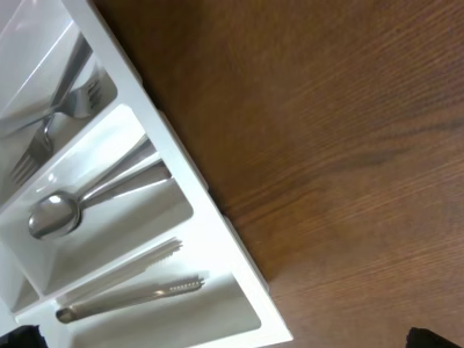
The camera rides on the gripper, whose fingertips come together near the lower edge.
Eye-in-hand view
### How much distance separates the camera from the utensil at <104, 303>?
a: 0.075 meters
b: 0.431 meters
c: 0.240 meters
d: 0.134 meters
b: 0.431 meters

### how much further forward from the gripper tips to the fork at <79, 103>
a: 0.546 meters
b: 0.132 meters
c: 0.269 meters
c: 0.269 meters

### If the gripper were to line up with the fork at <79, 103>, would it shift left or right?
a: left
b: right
a: left

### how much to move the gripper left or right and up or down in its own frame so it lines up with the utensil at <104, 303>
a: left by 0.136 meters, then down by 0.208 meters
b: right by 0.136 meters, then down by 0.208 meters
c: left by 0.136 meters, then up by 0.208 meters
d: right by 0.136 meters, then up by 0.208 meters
a: left by 0.136 meters, then down by 0.208 meters

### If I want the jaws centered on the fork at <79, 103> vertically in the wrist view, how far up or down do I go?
Up by 0.017 meters.

